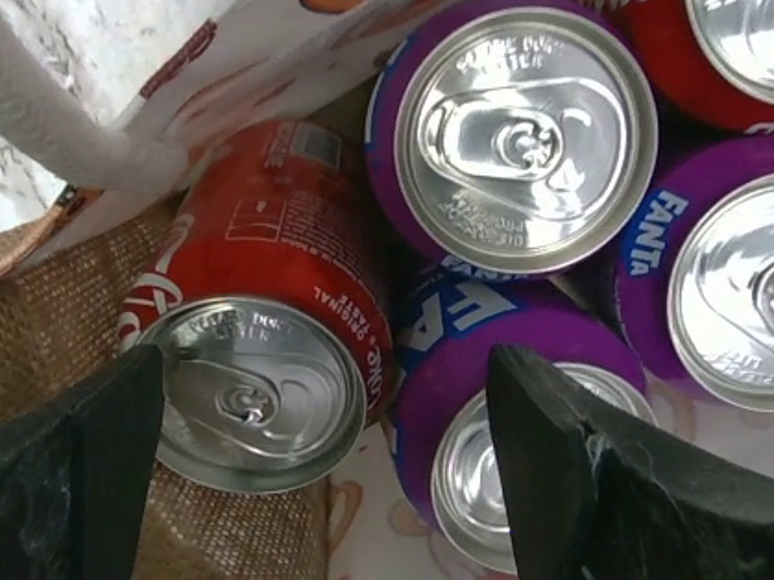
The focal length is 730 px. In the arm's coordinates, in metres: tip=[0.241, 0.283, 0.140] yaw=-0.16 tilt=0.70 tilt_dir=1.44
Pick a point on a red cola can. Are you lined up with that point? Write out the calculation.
Red cola can: at (257, 300)
Going straight down, the gripper lands at: (325, 353)
Offset right in the picture: about -0.013 m
Offset up in the picture: about 0.012 m
Picture right, in the arm's axes = (cos(yaw), sin(yaw)) = (cos(-0.16), sin(-0.16)) = (0.987, -0.159)
Picture up, in the arm's axes = (-sin(yaw), cos(yaw)) = (0.159, 0.987)
Move = offset right * picture right + offset up * picture up = -0.013 * (0.987, -0.159) + 0.012 * (0.159, 0.987) = (-0.011, 0.014) m
Target = tip + move = (0.241, 0.283) + (-0.011, 0.014) = (0.230, 0.297) m
Distance to move = sqrt((-0.011)^2 + 0.014^2) = 0.018 m
Lined up (within 0.02 m)? 0.018 < 0.02, so yes
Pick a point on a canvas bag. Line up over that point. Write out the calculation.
Canvas bag: at (8, 314)
Going straight down, the gripper lands at: (325, 353)
Offset right in the picture: about -0.058 m
Offset up in the picture: about 0.012 m
Picture right, in the arm's axes = (cos(yaw), sin(yaw)) = (cos(-0.16), sin(-0.16)) = (0.987, -0.159)
Picture up, in the arm's axes = (-sin(yaw), cos(yaw)) = (0.159, 0.987)
Move = offset right * picture right + offset up * picture up = -0.058 * (0.987, -0.159) + 0.012 * (0.159, 0.987) = (-0.055, 0.021) m
Target = tip + move = (0.241, 0.283) + (-0.055, 0.021) = (0.186, 0.304) m
Distance to move = sqrt((-0.055)^2 + 0.021^2) = 0.059 m
Lined up already (within 0.02 m)? 0.059 >= 0.02, so no
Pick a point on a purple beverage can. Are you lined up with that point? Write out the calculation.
Purple beverage can: at (512, 124)
Going straight down, the gripper lands at: (325, 353)
Offset right in the picture: about 0.038 m
Offset up in the picture: about 0.047 m
Picture right, in the arm's axes = (cos(yaw), sin(yaw)) = (cos(-0.16), sin(-0.16)) = (0.987, -0.159)
Picture up, in the arm's axes = (-sin(yaw), cos(yaw)) = (0.159, 0.987)
Move = offset right * picture right + offset up * picture up = 0.038 * (0.987, -0.159) + 0.047 * (0.159, 0.987) = (0.045, 0.040) m
Target = tip + move = (0.241, 0.283) + (0.045, 0.040) = (0.286, 0.323) m
Distance to move = sqrt(0.045^2 + 0.040^2) = 0.060 m
Lined up (within 0.02 m)? 0.060 >= 0.02, so no
